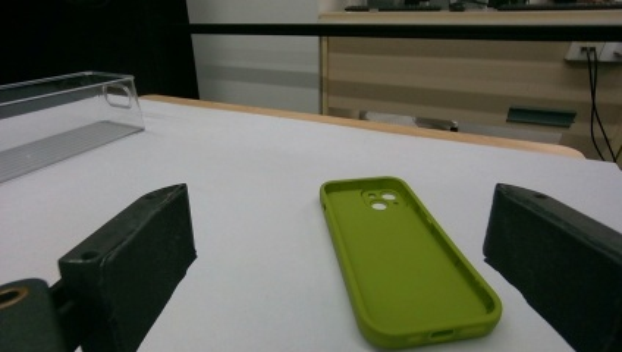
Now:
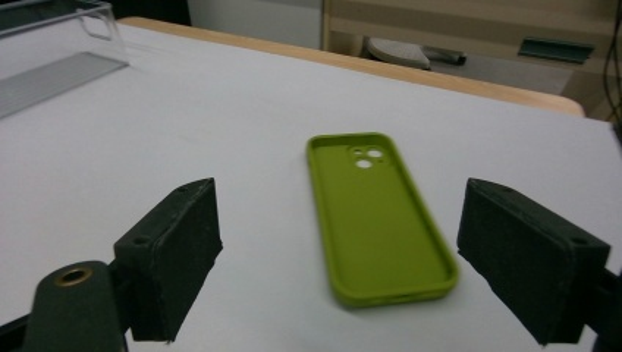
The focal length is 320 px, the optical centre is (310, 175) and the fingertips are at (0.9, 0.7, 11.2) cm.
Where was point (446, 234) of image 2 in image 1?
[476, 266]
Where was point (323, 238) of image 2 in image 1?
[345, 275]
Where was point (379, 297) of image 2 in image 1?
[416, 333]
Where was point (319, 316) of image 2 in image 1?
out of view
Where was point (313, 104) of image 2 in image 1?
[322, 156]
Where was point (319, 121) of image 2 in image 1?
[329, 170]
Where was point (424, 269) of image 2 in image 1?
[460, 302]
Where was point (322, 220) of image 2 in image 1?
[342, 258]
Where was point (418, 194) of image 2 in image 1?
[440, 230]
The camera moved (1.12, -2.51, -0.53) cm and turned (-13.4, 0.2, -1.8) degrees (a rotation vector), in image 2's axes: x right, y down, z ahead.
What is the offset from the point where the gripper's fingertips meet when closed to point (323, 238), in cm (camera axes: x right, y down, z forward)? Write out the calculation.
Same point in image 1: (345, 275)
Lens distortion: small
With the camera's turn undone = (345, 275) rotated by (13.4, -0.2, 1.8) degrees = (340, 198)
Parallax in y = 198 − 238 = -40 px
Pixels from centre = 198 − 175 = 23 px
Depth = (focal length × move down − pixels from centre × move ahead) / parallax = (320 × (-2.51) − 23 × (-0.53)) / (-40) = (-803.2 − (-12.19)) / (-40) = -791.01 / (-40) = 19.8 cm
Right of the camera = (x − centre x) × depth / focal length = (323 − 310) × 19.8 / 320 = 0.8 cm
Down from the camera = (y − centre y) × depth / focal length = (238 − 175) × 19.8 / 320 = 3.9 cm
From the fingertips = (right, down, depth) − fingertips = (0.8, 3.9, 19.8) − (0.9, 0.7, 11.2) = (-0.1, 3.2, 8.6) cm
If I closed now, would that point be between the fingertips? no
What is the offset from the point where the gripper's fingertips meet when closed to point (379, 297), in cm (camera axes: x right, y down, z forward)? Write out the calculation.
Same point in image 1: (416, 333)
Lens distortion: small
With the camera's turn undone = (416, 333) rotated by (13.4, -0.2, 1.8) degrees = (403, 251)
Parallax in y = 251 − 297 = -46 px
Pixels from centre = 251 − 175 = 76 px
Depth = (focal length × move down − pixels from centre × move ahead) / parallax = (320 × (-2.51) − 76 × (-0.53)) / (-46) = (-803.2 − (-40.28)) / (-46) = -762.92 / (-46) = 16.6 cm
Right of the camera = (x − centre x) × depth / focal length = (379 − 310) × 16.6 / 320 = 3.6 cm
Down from the camera = (y − centre y) × depth / focal length = (297 − 175) × 16.6 / 320 = 6.3 cm
From the fingertips = (right, down, depth) − fingertips = (3.6, 6.3, 16.6) − (0.9, 0.7, 11.2) = (2.7, 5.6, 5.4) cm
If I closed now, would that point be between the fingertips? no
